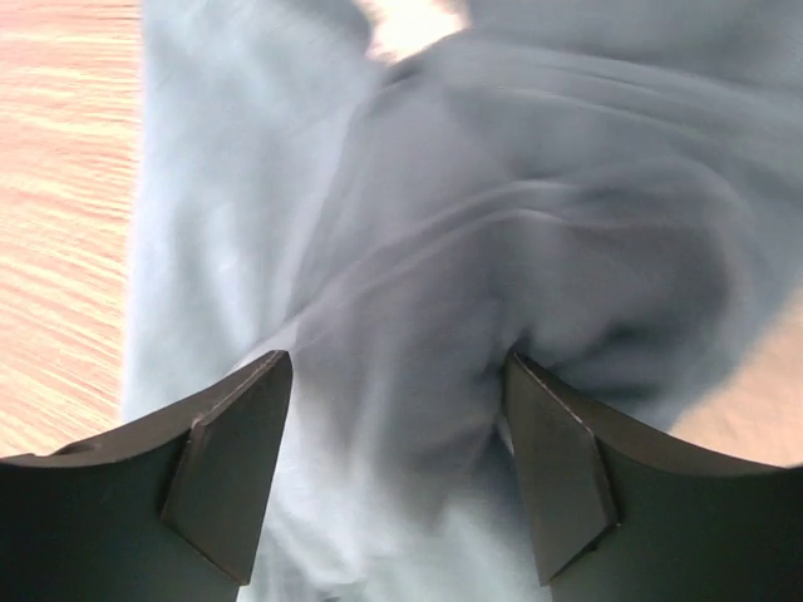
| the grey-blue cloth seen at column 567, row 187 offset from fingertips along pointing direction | 27 millimeters. |
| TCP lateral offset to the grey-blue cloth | Right by 47 millimeters. |
